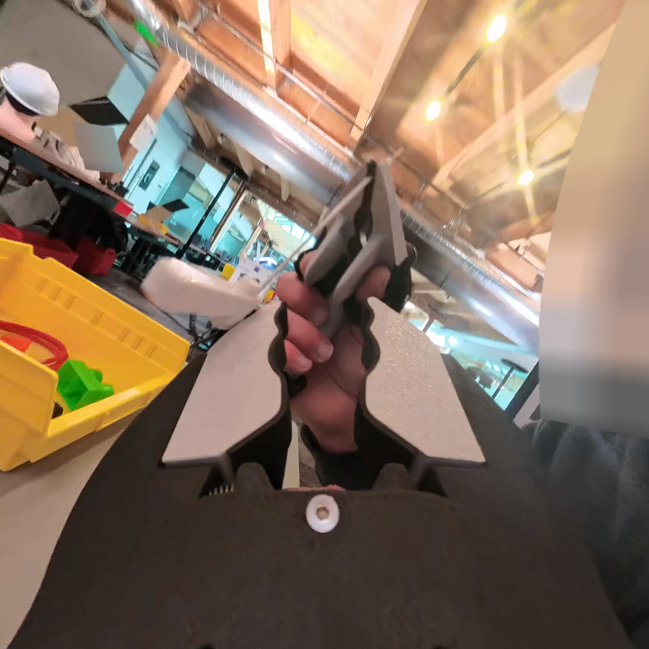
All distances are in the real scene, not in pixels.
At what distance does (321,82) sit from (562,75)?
2624 mm

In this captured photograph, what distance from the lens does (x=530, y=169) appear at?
2934mm

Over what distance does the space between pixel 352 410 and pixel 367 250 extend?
124mm

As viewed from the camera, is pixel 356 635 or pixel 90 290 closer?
pixel 356 635

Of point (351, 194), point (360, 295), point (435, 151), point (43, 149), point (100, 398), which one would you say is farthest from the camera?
point (435, 151)

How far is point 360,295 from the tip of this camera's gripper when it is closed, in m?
0.045

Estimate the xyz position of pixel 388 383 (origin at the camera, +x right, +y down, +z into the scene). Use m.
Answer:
(0.019, 0.017, 0.080)

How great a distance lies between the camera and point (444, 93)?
2716mm

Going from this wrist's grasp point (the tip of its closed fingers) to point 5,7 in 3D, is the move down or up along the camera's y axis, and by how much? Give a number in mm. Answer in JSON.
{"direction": "up", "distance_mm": 5299}

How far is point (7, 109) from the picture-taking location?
1.448 metres

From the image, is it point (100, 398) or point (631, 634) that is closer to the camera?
point (631, 634)

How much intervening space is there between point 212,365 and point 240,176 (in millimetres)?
4015

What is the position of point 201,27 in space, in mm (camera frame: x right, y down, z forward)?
(-1561, -3759, 3451)

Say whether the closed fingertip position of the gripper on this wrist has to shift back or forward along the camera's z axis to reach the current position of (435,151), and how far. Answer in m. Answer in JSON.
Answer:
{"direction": "forward", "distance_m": 3.283}

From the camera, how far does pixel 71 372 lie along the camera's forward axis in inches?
12.78

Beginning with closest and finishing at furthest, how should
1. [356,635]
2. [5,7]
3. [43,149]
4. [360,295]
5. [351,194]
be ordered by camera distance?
1. [356,635]
2. [351,194]
3. [360,295]
4. [43,149]
5. [5,7]

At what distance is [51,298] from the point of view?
0.403 meters

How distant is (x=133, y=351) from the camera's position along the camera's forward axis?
407mm

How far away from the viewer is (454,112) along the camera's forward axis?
284.2 cm

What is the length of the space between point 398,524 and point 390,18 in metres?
3.660

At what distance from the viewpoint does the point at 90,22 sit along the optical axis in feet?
15.349

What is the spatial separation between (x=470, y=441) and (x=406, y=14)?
300.3cm

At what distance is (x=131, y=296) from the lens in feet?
9.543

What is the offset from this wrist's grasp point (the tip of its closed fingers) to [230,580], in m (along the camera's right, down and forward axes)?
(-0.014, 0.049, -0.101)

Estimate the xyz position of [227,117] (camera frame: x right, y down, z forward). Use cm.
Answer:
(-137.3, -295.1, 387.5)

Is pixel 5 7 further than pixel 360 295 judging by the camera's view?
Yes

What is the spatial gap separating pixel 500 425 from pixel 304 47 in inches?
177.08
